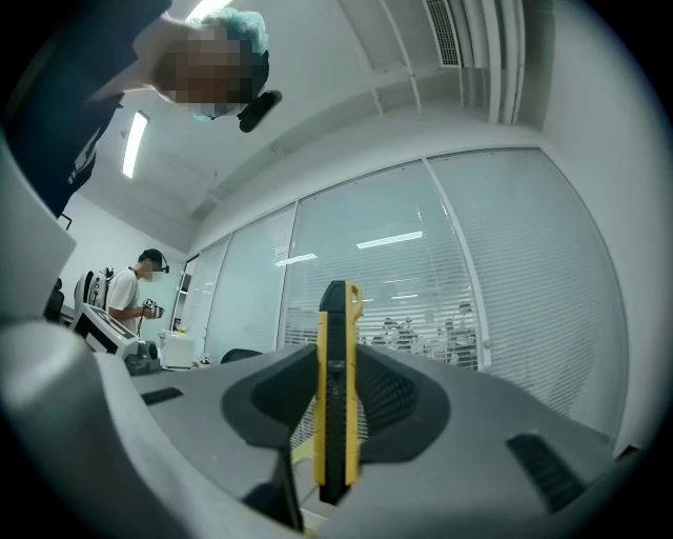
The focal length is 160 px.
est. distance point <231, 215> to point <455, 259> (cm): 262.1
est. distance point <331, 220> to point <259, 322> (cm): 89.8
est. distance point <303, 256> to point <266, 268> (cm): 36.3
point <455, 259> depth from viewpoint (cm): 64.9
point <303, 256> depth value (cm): 108.7
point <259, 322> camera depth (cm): 104.7
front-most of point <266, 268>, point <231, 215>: point <266, 268>
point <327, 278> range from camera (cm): 93.7
